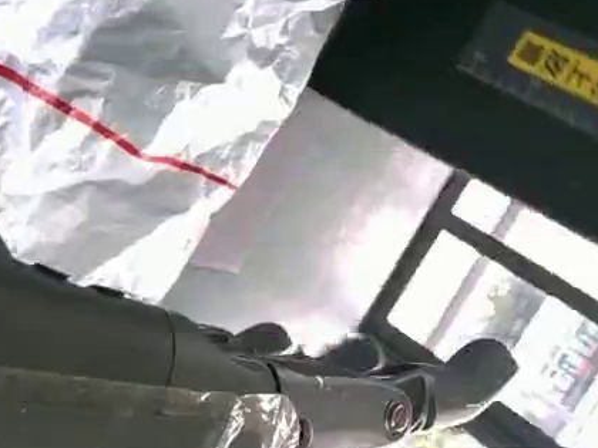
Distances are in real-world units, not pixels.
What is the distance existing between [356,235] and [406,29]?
305 millimetres

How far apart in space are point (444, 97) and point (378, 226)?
338 millimetres

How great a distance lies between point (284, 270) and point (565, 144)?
0.308 metres

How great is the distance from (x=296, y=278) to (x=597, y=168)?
13.34 inches

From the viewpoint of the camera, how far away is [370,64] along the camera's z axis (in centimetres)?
37.7

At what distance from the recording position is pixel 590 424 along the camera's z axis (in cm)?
216.1

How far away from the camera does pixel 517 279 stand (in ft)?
7.796

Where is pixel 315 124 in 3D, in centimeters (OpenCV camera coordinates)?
(1.3, -7.3, 44.8)

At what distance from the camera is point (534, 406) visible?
89.09 inches

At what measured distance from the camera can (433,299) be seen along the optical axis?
2518mm

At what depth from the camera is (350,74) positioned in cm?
38.4

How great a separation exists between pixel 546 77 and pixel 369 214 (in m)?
0.331

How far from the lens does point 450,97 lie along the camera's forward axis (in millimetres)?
347

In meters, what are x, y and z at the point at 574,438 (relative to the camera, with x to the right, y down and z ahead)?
(1.005, 0.785, 2.176)

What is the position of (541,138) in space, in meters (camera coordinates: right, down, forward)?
(0.130, -0.046, 0.317)

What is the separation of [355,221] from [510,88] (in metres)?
0.305

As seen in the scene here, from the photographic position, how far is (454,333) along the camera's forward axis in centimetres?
245.7

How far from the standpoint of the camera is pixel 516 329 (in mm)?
2346
